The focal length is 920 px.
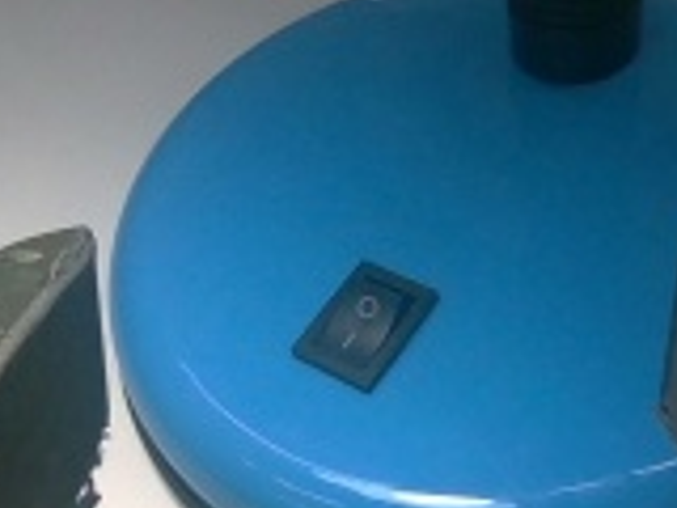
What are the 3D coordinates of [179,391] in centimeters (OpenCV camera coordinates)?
(-2.6, 2.3, 15.0)

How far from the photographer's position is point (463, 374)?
0.141 metres

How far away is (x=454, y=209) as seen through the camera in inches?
6.31

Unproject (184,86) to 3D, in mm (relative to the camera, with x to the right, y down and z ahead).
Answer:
(-39, -42, 233)

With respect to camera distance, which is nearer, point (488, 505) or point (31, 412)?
point (31, 412)

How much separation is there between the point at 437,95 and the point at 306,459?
0.253 ft

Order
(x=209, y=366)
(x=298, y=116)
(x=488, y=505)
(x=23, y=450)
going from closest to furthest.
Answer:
(x=23, y=450), (x=488, y=505), (x=209, y=366), (x=298, y=116)

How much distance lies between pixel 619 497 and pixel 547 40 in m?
0.085

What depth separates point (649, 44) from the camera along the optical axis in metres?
0.177

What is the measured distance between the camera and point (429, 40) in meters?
0.189

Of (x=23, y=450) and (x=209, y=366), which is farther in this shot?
(x=209, y=366)

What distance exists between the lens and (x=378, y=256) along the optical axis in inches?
6.18

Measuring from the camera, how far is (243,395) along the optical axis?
0.146 metres

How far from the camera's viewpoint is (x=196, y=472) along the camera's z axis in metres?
0.147

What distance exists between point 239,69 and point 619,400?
0.344 feet

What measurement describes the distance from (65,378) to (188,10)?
0.601ft

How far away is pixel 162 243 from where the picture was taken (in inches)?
6.60

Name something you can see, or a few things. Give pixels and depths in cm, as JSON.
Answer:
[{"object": "lamp", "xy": [505, 366], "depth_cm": 14.1}]
